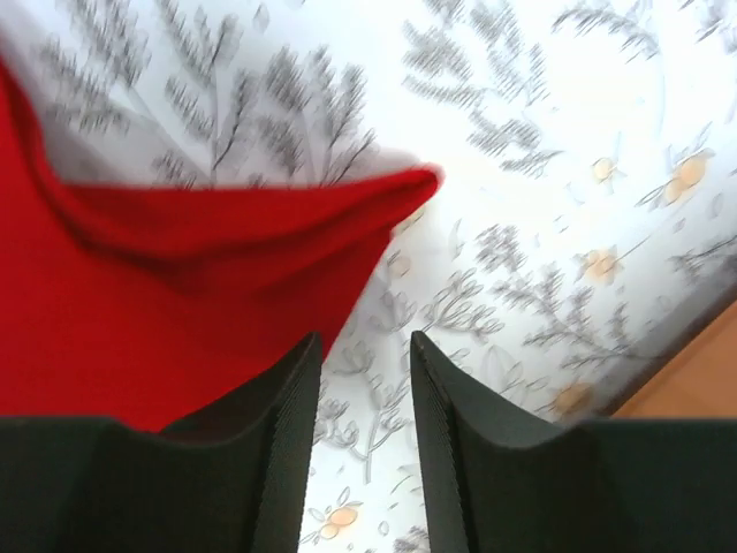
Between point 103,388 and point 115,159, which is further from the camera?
point 103,388

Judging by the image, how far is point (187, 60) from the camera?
114mm

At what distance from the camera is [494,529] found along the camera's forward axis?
0.059 meters

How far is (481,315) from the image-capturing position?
0.175m

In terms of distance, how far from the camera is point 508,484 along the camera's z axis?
50 mm

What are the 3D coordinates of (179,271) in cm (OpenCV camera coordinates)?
(-5.5, -0.3, 13.2)

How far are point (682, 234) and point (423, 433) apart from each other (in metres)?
0.147

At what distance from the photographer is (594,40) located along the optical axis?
141mm

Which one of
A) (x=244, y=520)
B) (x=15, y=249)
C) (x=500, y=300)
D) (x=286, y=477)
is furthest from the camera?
(x=500, y=300)

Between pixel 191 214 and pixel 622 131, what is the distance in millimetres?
147

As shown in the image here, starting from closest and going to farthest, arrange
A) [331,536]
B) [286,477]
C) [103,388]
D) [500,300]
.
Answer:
[286,477] → [103,388] → [500,300] → [331,536]

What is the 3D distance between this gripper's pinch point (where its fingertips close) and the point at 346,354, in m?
0.019

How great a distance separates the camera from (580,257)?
176mm

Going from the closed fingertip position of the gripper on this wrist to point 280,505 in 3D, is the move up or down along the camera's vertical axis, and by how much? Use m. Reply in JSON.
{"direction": "down", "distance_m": 0.023}

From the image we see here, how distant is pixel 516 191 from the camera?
0.513ft

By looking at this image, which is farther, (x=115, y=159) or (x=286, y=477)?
(x=115, y=159)

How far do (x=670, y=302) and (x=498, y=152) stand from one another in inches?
4.67

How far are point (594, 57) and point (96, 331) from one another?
177 mm

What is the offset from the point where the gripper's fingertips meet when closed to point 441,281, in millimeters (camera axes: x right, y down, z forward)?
(28, -19, 14)

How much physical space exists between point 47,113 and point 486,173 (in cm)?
12.5

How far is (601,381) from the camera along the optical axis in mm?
210

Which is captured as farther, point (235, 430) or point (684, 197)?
point (684, 197)

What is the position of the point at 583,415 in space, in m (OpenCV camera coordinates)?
(0.104, 0.065, 0.217)

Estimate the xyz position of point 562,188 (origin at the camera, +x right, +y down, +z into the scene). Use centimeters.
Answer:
(6.9, -3.3, 16.1)

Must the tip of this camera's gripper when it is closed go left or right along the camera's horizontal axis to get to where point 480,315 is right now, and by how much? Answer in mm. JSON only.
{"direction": "right", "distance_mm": 44}

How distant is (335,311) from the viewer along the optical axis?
0.154 m

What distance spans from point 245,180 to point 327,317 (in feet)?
0.171
